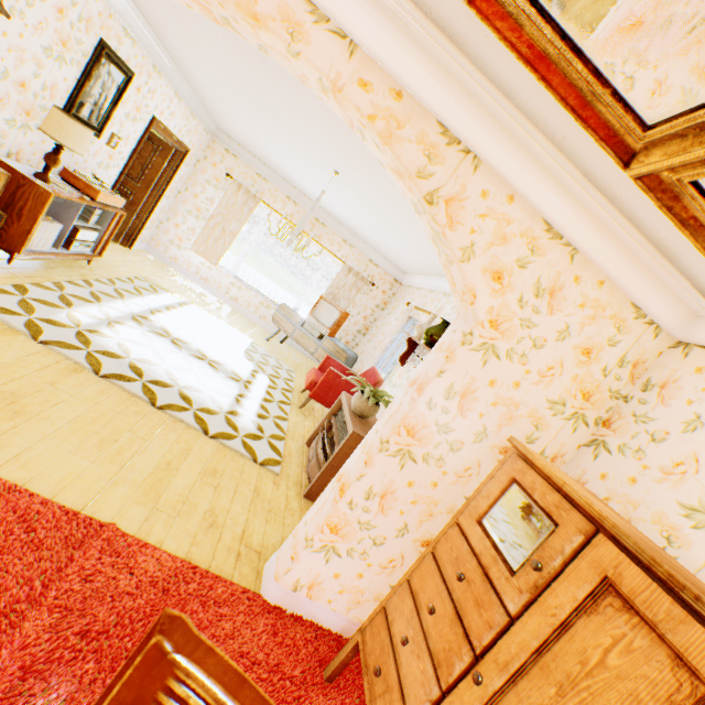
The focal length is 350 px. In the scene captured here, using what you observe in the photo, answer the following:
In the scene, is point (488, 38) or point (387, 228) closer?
point (488, 38)

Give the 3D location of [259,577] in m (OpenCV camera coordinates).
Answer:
(-0.66, 1.61, 2.51)

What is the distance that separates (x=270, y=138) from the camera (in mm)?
5496

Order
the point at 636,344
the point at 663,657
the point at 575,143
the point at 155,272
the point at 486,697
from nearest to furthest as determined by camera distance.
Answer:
1. the point at 663,657
2. the point at 486,697
3. the point at 575,143
4. the point at 636,344
5. the point at 155,272

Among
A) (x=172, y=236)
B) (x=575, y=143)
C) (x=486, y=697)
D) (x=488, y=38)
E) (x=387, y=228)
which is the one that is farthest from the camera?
(x=172, y=236)

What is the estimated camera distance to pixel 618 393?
229 centimetres

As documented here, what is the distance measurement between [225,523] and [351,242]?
7174 mm

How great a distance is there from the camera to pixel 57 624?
161cm

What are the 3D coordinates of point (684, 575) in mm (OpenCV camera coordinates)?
(1171, 787, 1243)

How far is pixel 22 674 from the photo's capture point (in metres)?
1.40

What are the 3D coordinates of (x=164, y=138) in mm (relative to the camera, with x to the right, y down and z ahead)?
(-3397, -3875, 6375)

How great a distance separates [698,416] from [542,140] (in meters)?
1.67

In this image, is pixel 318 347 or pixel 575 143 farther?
pixel 318 347

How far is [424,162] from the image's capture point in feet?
6.01

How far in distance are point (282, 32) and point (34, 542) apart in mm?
2790

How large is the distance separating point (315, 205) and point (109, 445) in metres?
3.71

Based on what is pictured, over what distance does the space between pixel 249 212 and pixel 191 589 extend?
25.4 ft

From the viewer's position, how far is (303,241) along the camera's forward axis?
28.1ft

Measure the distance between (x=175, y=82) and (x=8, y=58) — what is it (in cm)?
271

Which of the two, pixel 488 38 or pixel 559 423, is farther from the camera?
pixel 559 423

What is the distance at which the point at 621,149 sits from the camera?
1484 millimetres

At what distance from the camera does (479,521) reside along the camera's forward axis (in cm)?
183

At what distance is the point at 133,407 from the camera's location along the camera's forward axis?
324 cm
